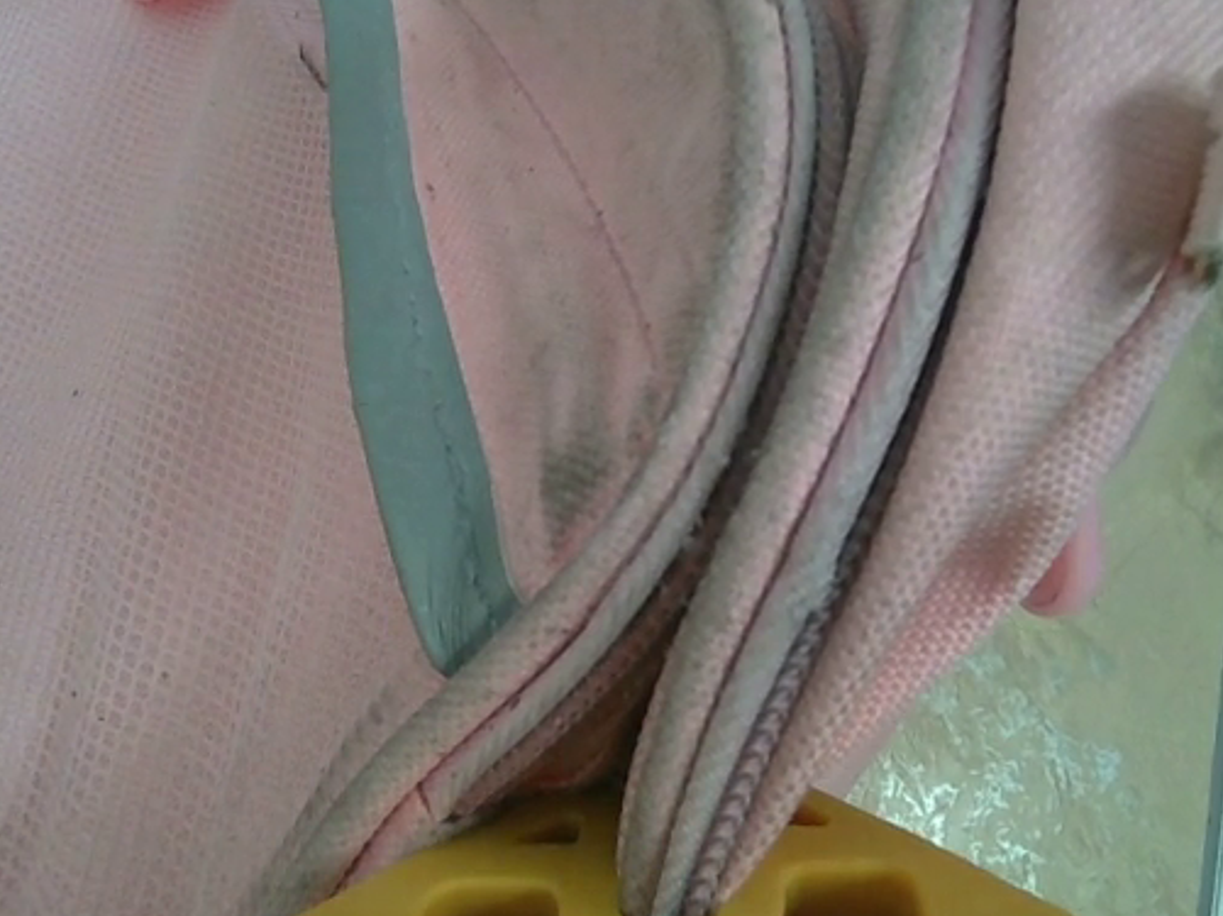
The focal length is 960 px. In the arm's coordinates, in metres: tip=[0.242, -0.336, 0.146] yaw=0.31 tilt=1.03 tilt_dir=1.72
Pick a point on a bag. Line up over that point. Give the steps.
Bag: at (919, 167)
Going straight down, the gripper lands at: (659, 820)
Offset right in the picture ~ 0.002 m
Offset up in the picture ~ 0.032 m
Picture right, in the arm's axes = (cos(yaw), sin(yaw)) = (cos(0.31), sin(0.31)) = (0.952, 0.305)
Picture up, in the arm's axes = (-sin(yaw), cos(yaw)) = (-0.305, 0.952)
Move = offset right * picture right + offset up * picture up = 0.002 * (0.952, 0.305) + 0.032 * (-0.305, 0.952) = (-0.008, 0.031) m
Target = tip + move = (0.242, -0.336) + (-0.008, 0.031) = (0.234, -0.305) m
Distance to move = sqrt((-0.008)**2 + 0.031**2) = 0.032 m
Lined up to begin with (within 0.02 m)? 0.032 >= 0.02, so no
